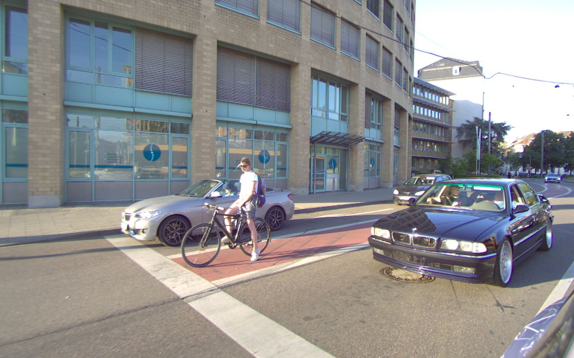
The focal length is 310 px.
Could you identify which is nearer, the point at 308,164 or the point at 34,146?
the point at 34,146

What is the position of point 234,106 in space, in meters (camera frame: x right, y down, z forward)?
(-2.51, -3.36, 14.81)

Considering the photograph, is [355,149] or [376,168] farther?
[376,168]

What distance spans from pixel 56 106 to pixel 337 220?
10211 mm

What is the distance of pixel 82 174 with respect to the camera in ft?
38.5

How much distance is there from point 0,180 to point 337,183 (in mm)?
16122

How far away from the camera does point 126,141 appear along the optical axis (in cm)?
1238

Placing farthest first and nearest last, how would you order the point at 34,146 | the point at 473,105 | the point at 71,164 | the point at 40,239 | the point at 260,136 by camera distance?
the point at 473,105, the point at 260,136, the point at 71,164, the point at 34,146, the point at 40,239

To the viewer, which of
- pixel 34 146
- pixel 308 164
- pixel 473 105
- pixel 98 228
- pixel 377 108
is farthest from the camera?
pixel 473 105

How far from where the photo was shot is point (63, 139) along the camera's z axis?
11.2m

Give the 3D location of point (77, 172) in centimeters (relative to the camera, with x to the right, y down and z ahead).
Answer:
(-789, -23, 1163)

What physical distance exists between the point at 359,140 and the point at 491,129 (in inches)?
1847

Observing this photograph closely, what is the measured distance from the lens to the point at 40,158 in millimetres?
10462

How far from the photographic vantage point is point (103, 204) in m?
11.3

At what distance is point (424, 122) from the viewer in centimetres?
5529

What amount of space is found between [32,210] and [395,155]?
22.8m

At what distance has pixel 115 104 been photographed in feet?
39.2

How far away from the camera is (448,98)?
6203cm

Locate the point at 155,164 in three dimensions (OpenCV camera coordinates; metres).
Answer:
(-5.49, -0.57, 12.98)

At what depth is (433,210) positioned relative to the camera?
4964mm

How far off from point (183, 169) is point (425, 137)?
51405 millimetres

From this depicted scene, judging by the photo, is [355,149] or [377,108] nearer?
[355,149]

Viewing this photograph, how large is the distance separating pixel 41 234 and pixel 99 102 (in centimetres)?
620
